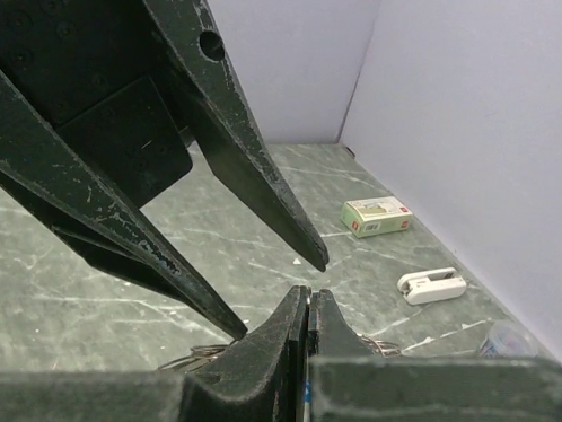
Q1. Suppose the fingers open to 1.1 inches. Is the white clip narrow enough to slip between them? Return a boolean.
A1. false

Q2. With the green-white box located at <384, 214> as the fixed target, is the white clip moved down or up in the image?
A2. up

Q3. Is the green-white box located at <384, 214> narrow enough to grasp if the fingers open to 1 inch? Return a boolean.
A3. false

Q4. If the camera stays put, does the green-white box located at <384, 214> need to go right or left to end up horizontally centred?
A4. left

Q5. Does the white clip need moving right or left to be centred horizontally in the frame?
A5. left

